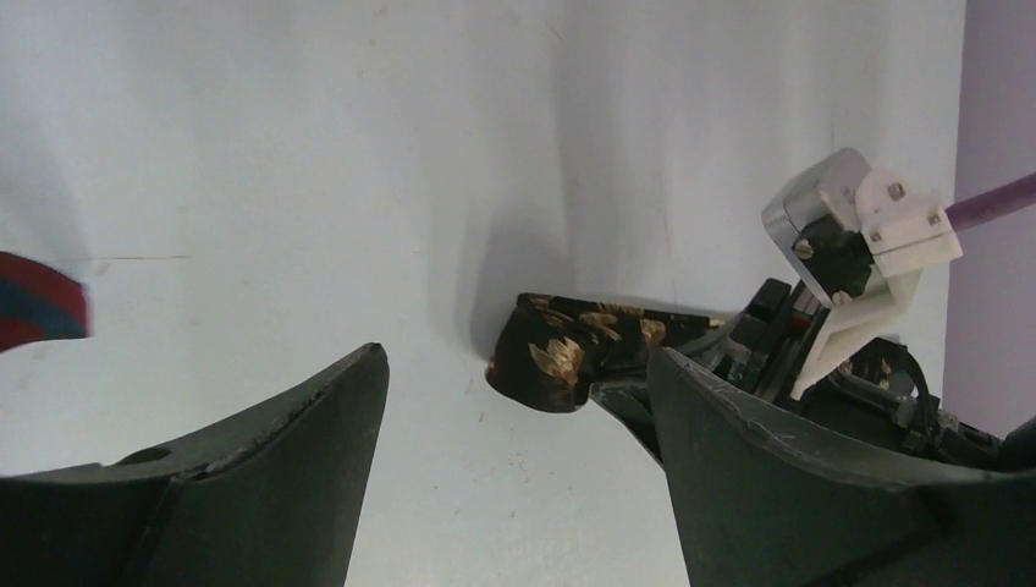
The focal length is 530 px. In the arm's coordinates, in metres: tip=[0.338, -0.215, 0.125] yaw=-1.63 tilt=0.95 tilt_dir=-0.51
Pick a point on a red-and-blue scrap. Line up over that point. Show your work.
Red-and-blue scrap: pixel (37, 312)
Where the gripper would land: (385, 319)
Offset right in the picture ≈ -0.116 m
Offset up in the picture ≈ 0.013 m
Picture right, in the arm's axes = (cos(yaw), sin(yaw)) = (cos(-1.63), sin(-1.63)) = (-0.059, -0.998)
Picture up, in the arm's axes = (-sin(yaw), cos(yaw)) = (0.998, -0.059)
Move = offset right * picture right + offset up * picture up = -0.116 * (-0.059, -0.998) + 0.013 * (0.998, -0.059) = (0.020, 0.115) m
Goal = tip + move = (0.338, -0.215) + (0.020, 0.115) = (0.358, -0.100) m
Distance to move = sqrt(0.020^2 + 0.115^2) = 0.117 m
Already lined up (within 0.02 m)? 0.117 >= 0.02, so no
